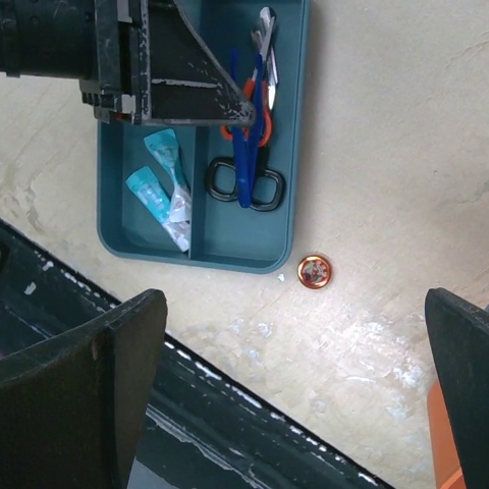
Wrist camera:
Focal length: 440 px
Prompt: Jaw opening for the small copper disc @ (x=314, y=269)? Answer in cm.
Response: roughly 2.6 cm

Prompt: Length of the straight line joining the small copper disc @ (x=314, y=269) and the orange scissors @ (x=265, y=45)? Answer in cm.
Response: roughly 16.8 cm

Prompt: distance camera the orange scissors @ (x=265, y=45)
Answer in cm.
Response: roughly 32.0 cm

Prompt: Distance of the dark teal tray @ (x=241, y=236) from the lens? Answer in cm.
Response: roughly 35.0 cm

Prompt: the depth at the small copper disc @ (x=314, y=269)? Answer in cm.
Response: roughly 33.8 cm

